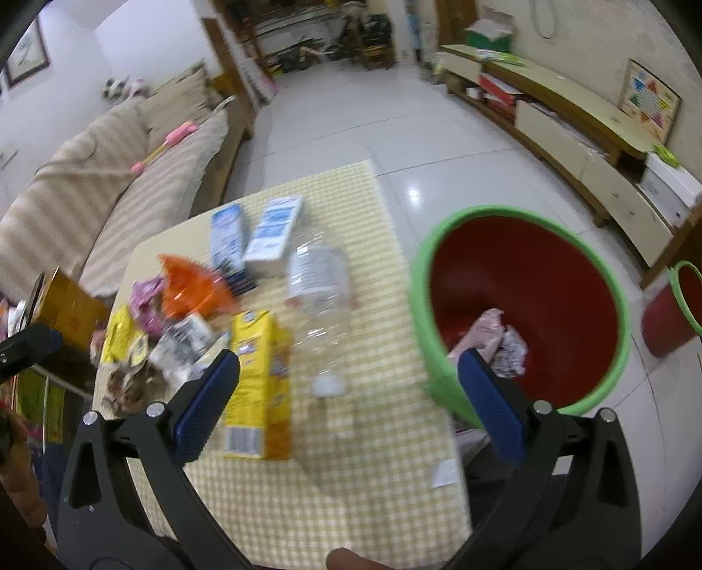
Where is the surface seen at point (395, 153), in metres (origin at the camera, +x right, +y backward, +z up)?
(0.224, -1.220, 0.600)

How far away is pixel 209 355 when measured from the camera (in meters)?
0.23

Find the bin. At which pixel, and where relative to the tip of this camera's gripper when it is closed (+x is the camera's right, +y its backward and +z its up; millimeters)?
[527,316], offset (273, -219, -26)

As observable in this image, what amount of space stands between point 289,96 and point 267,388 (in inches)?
116.30

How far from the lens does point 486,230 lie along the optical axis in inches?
11.53

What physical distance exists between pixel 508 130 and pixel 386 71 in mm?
1853

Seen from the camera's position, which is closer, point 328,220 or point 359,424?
point 359,424

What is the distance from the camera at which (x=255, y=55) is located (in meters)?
2.48

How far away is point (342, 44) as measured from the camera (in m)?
2.69

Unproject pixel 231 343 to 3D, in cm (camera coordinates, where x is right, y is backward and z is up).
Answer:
(-10.6, -22.2, -6.0)

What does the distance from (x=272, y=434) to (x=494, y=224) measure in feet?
1.05

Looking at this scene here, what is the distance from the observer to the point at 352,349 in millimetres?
254

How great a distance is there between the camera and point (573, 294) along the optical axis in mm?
256

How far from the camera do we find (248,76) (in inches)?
79.97

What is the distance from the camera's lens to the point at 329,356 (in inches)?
10.02

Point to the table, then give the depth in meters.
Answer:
[351,504], 0.168 meters

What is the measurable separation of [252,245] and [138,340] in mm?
205

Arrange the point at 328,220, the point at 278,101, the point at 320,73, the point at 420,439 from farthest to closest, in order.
the point at 320,73 → the point at 278,101 → the point at 328,220 → the point at 420,439

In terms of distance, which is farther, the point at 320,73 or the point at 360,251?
the point at 320,73
